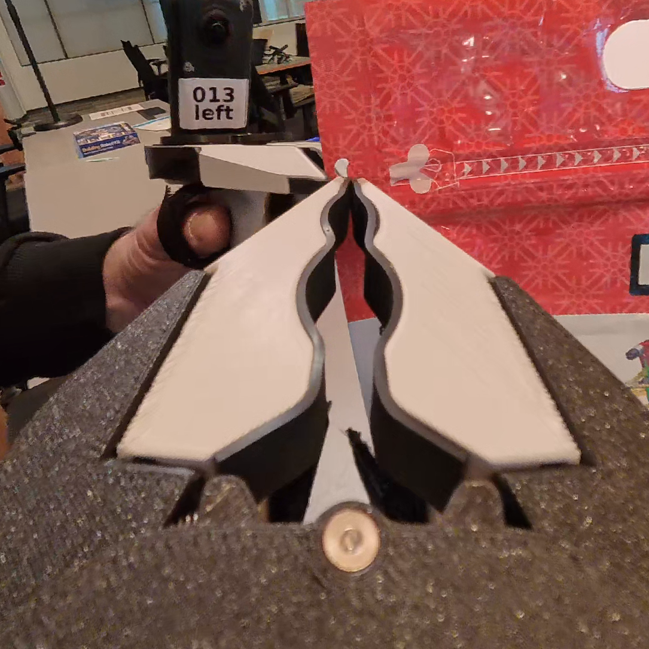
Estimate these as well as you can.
how far is it pixel (226, 433) to pixel (302, 456)
Measure in centimetres.

1.3cm

Distance of pixel (596, 592) from camera < 10cm?

yes

Which is nearer in depth, pixel (226, 433) or pixel (246, 200)?

pixel (226, 433)

